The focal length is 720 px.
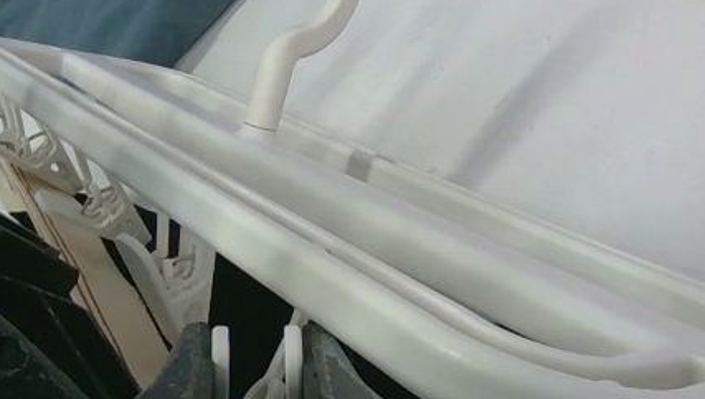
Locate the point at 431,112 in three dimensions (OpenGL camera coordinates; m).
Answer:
(0.037, 0.041, -0.355)

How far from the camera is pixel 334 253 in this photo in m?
0.150

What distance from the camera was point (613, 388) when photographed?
4.64 inches

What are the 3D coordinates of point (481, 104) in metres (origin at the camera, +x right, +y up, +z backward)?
(0.059, 0.043, -0.347)

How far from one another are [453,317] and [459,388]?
0.060 feet

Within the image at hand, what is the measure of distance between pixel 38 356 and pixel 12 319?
21 millimetres

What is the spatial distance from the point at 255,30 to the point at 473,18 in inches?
5.13

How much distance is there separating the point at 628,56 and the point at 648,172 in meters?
0.059

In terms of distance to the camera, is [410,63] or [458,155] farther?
[410,63]

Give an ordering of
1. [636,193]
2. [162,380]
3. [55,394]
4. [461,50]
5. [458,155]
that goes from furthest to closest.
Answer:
1. [461,50]
2. [458,155]
3. [636,193]
4. [55,394]
5. [162,380]

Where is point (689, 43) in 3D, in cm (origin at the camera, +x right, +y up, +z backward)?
(14.1, 6.5, -32.5)

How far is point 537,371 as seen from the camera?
4.49 inches

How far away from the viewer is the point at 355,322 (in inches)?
5.01

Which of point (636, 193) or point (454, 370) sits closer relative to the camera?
point (454, 370)

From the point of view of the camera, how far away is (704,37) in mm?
323

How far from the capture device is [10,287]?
0.156 m

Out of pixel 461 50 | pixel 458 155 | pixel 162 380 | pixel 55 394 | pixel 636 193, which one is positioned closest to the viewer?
pixel 162 380

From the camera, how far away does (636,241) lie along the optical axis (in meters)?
0.289

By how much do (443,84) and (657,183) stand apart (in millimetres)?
111

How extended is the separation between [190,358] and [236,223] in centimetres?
4.3

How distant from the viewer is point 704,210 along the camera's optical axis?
0.286 m

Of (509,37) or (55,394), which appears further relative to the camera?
(509,37)

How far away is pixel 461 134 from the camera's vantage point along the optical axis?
0.343m
